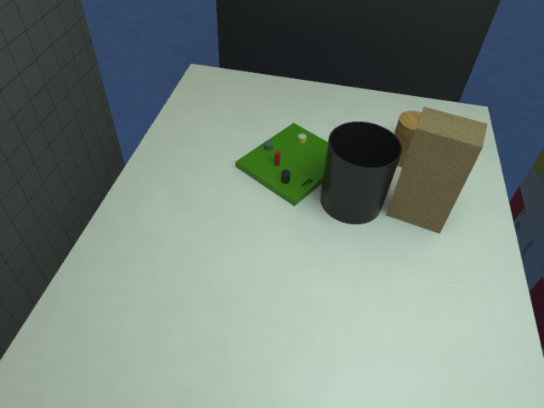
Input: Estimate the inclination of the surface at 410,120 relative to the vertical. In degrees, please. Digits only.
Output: 90
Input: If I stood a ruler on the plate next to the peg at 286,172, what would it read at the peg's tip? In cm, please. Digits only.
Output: 1.8
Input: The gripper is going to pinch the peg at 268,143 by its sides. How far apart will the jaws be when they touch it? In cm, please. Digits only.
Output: 1.6
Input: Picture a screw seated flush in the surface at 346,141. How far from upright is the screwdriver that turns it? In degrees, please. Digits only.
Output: 89
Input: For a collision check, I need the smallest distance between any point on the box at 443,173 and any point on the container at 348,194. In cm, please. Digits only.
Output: 0.7
